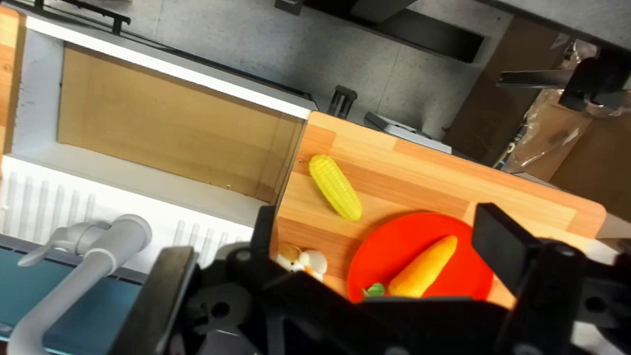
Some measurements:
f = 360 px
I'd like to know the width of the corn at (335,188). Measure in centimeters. 3
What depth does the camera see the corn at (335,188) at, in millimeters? 417
